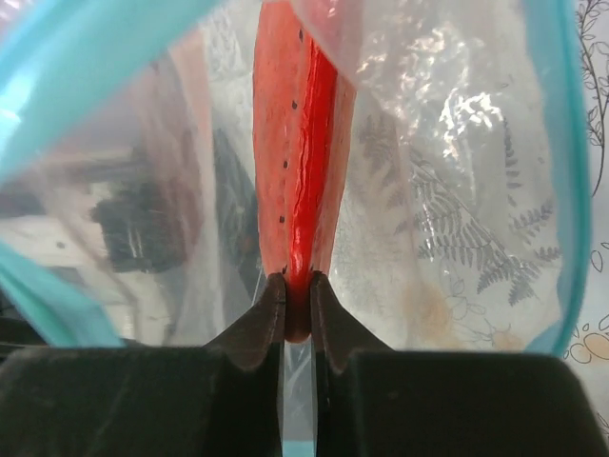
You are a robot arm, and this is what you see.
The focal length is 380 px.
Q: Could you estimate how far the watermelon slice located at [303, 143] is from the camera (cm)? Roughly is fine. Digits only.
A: 12
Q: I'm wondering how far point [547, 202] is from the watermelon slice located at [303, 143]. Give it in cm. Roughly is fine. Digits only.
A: 13
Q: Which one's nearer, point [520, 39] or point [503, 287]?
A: point [520, 39]
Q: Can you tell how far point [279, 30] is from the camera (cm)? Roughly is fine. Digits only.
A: 13
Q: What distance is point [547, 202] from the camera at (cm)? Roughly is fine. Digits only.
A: 18
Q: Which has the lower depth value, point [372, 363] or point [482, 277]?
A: point [372, 363]
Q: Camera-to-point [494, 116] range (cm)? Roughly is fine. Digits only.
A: 19
